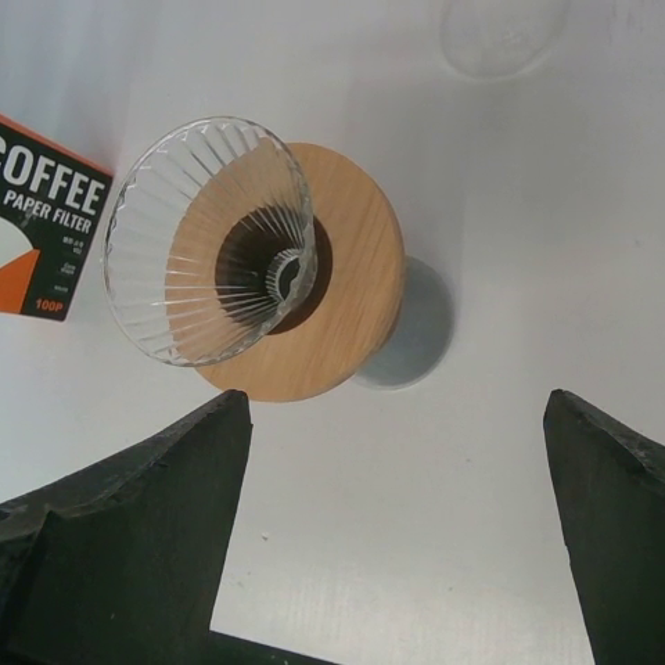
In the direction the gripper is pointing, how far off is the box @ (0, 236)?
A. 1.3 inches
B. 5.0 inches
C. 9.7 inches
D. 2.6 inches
C
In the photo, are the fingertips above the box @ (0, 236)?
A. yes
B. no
B
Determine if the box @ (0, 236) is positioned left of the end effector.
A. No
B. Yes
B
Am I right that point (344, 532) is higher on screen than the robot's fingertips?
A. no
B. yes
A
